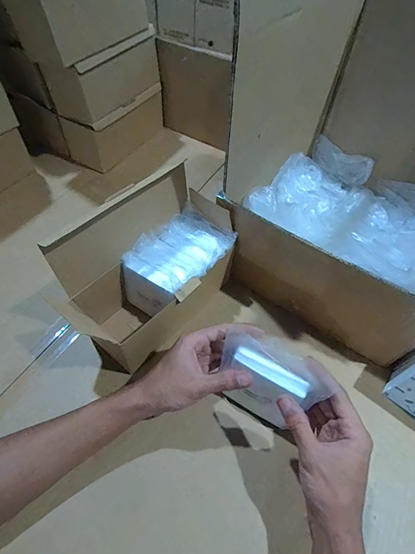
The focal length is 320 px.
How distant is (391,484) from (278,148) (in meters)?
0.46

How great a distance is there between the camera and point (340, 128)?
1.817 ft

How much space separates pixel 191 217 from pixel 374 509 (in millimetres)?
420

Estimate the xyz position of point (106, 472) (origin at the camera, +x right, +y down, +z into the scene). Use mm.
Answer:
(-114, 222, 364)

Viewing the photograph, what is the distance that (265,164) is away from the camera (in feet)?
1.57

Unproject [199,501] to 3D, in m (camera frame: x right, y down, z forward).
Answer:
(-0.009, 0.249, 0.356)

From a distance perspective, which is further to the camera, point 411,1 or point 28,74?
point 28,74

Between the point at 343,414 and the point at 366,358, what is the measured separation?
0.522 feet

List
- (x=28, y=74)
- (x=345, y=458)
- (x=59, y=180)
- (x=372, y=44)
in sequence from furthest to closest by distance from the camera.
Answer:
(x=59, y=180)
(x=28, y=74)
(x=372, y=44)
(x=345, y=458)

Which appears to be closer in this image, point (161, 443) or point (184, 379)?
point (184, 379)

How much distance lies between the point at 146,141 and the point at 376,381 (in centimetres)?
64.9

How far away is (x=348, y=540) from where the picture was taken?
274mm

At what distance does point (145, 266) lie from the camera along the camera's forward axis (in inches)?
16.57

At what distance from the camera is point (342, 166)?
0.59m

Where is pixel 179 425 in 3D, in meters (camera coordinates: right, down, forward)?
(-0.034, 0.181, 0.392)

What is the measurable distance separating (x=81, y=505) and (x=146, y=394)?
0.14 metres

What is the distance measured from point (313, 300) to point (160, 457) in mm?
282

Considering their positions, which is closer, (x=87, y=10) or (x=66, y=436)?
(x=66, y=436)

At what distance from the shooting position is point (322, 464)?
0.29 metres

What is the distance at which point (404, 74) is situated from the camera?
470 millimetres

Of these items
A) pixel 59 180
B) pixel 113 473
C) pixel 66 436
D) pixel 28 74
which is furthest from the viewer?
pixel 59 180

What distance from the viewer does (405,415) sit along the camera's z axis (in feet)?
1.37

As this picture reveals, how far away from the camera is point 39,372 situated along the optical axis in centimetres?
42.4
